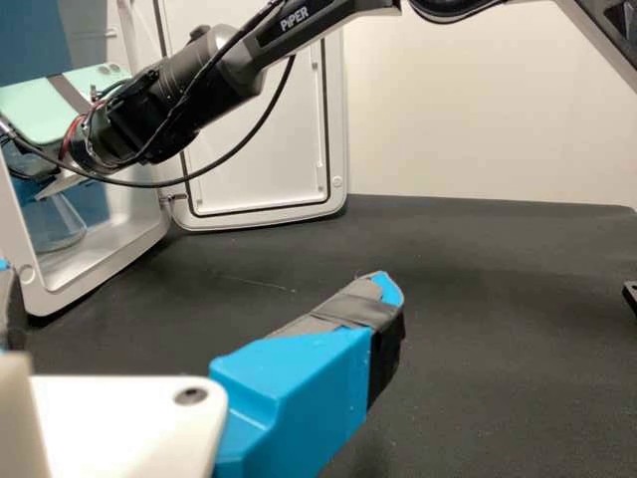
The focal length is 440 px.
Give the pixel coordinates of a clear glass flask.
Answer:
[54,220]

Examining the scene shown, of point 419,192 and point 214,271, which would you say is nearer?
point 214,271

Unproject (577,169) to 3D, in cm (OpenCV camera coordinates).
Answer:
(41.0, -11.1, 70.8)

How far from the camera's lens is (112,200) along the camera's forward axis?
0.67 m

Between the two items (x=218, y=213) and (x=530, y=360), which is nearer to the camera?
(x=530, y=360)

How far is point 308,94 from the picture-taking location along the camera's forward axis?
0.64m

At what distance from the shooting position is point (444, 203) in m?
0.74

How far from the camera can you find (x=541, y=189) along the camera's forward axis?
0.73 metres

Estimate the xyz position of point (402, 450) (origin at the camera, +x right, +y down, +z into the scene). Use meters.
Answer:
(0.056, 0.137, 0.294)

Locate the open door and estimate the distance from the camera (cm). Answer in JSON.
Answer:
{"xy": [270, 149], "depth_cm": 66.1}

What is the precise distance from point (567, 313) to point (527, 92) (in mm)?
406

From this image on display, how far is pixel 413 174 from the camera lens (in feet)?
2.57

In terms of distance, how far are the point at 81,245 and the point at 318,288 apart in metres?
0.33

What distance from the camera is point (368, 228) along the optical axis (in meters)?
0.66

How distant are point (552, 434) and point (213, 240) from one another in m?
0.48

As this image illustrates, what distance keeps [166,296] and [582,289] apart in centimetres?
44.6

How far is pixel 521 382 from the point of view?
1.139 feet

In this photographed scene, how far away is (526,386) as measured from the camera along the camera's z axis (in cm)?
34.2
